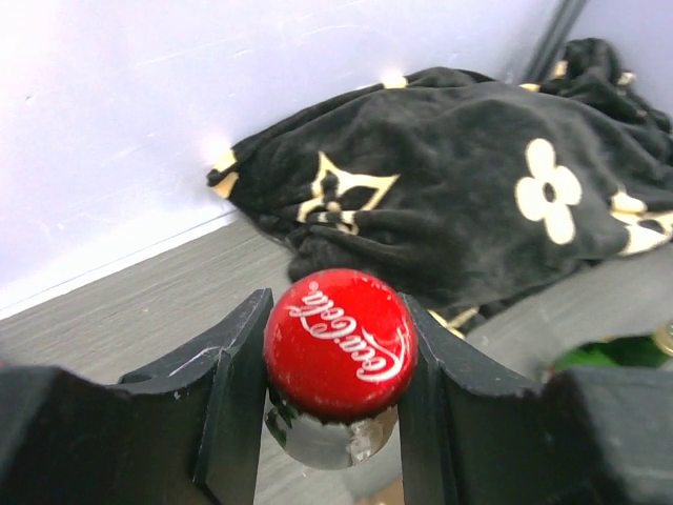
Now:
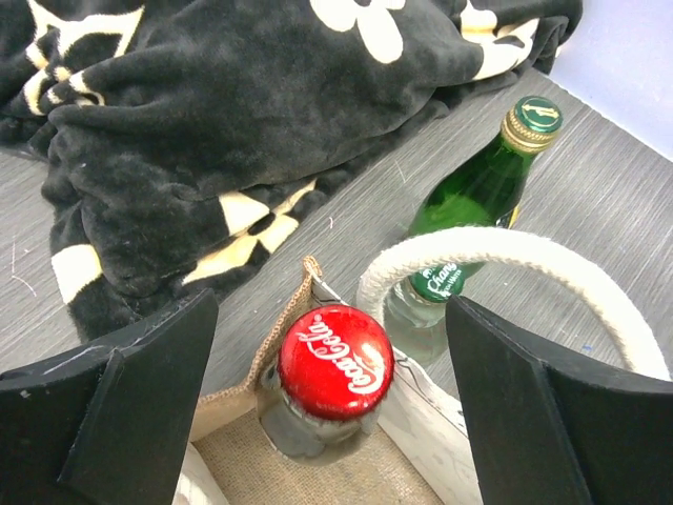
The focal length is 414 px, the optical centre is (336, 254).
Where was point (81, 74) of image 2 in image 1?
[352, 213]
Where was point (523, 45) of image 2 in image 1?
[663, 231]
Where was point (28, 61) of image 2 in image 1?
[310, 191]
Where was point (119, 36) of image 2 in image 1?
[377, 189]
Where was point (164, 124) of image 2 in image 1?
[404, 262]
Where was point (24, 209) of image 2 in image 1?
[271, 281]
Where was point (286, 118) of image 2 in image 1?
[484, 272]
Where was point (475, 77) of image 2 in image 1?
[620, 252]
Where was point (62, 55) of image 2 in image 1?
[337, 195]
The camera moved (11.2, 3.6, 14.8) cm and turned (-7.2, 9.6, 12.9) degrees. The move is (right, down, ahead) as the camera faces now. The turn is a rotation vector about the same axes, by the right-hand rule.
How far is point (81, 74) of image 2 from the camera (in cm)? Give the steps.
Match in image 1: (352, 213)
Lens distortion: small
With the camera's turn undone = (352, 213) rotated by (7.2, -9.6, -12.9) degrees = (267, 164)
Parallax in x = 267 - 81 = 186 px
Pixels from centre = 267 - 336 = -69 px
Depth = (focal length * move right - pixels from centre * move ahead) / parallax = (414 * 11.2 - (-69) * 14.8) / 186 = (4636.8 - (-1021.2)) / 186 = 5658 / 186 = 30.4 cm
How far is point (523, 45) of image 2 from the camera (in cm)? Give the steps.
Match in image 1: (663, 231)
Lens distortion: small
With the camera's turn undone = (663, 231) rotated by (7.2, -9.6, -12.9) degrees = (552, 124)
Parallax in y = 124 - 45 = 79 px
Pixels from centre = 124 - 254 = -130 px
Depth = (focal length * move down - pixels from centre * move ahead) / parallax = (414 * 3.6 - (-130) * 14.8) / 79 = (1490.4 - (-1924)) / 79 = 3414.4 / 79 = 43.2 cm
